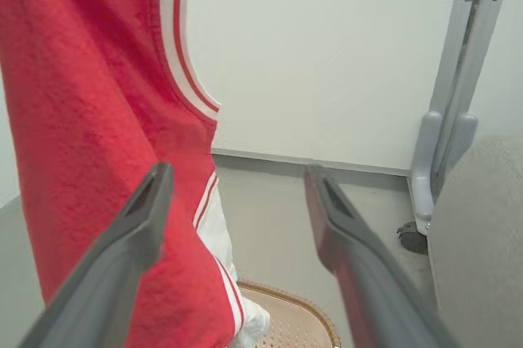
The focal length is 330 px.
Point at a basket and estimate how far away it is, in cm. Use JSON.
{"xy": [299, 335], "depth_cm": 46.5}
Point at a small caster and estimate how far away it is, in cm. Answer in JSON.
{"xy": [413, 241], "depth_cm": 67.3}
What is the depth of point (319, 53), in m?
0.736
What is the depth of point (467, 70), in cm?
65.4
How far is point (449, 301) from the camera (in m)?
0.416
